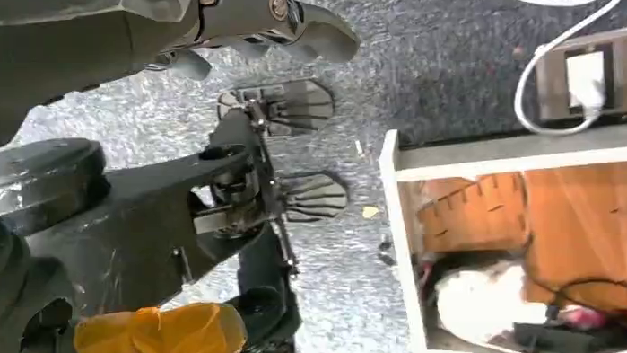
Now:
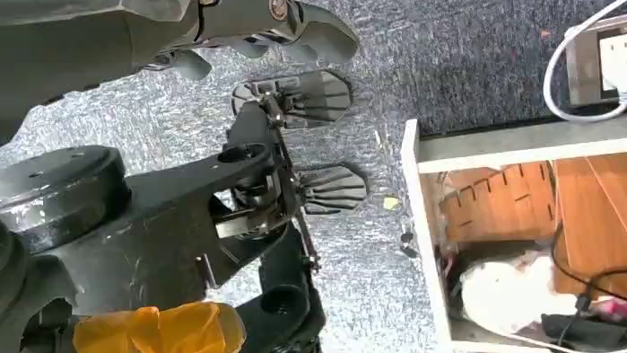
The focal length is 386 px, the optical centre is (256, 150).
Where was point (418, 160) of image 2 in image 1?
[397, 168]
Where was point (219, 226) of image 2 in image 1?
[196, 221]
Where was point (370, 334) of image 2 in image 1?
[348, 344]
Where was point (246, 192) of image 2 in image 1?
[225, 189]
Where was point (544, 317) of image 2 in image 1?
[515, 326]
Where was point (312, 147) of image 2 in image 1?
[295, 155]
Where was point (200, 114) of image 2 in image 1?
[185, 120]
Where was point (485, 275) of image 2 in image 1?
[460, 284]
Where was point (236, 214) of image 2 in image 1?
[214, 210]
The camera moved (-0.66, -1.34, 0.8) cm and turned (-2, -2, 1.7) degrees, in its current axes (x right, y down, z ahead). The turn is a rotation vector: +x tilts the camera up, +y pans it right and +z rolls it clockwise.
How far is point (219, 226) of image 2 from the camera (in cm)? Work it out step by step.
Same point in image 1: (196, 221)
Lens distortion: small
With the camera's turn undone = (196, 221) rotated by (2, 2, -1.7) degrees = (212, 208)
Shift in y = 208 - 226 = -18 px
Pixels from centre = 208 - 150 = 58 px
Depth = (focal length * move down - pixels from centre * move ahead) / shift = (386 * (-1.34) - 58 * 0.8) / (-18) = (-517.24 - 46.4) / (-18) = -563.64 / (-18) = 31.3 cm
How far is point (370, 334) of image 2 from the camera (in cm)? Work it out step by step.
Same point in image 1: (348, 344)
Lens distortion: small
With the camera's turn undone = (348, 344) rotated by (2, 2, -1.7) degrees = (366, 326)
Shift in y = 326 - 334 = -8 px, too small to triangulate
Depth by eye: about 87.5 cm
